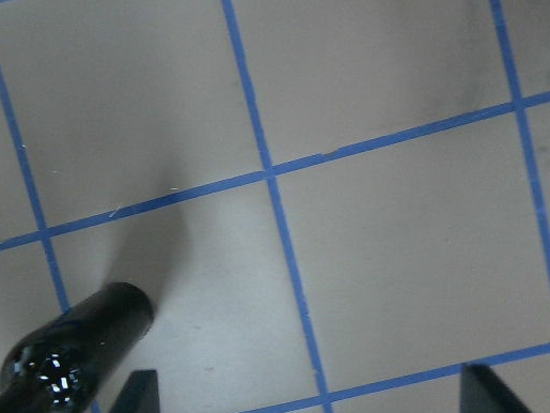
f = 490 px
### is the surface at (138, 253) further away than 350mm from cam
Yes

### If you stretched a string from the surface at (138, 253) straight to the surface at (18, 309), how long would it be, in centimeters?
14.5cm

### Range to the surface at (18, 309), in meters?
0.523m

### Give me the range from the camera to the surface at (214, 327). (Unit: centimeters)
51.2cm

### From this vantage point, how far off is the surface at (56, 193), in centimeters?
50.5cm

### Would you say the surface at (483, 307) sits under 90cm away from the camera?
Yes

